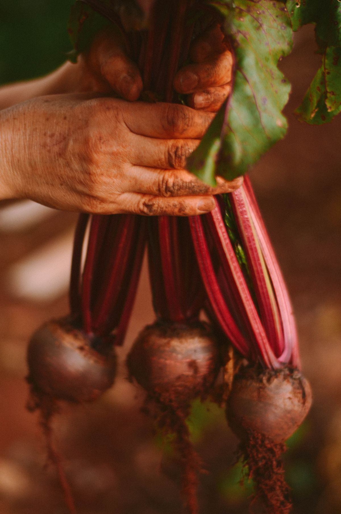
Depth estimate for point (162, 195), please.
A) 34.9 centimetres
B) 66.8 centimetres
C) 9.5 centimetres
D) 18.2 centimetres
A) 34.9 centimetres
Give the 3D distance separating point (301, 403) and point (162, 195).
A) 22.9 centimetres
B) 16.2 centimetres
B) 16.2 centimetres
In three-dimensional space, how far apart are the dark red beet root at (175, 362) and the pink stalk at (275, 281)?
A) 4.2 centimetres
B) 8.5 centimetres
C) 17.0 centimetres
B) 8.5 centimetres
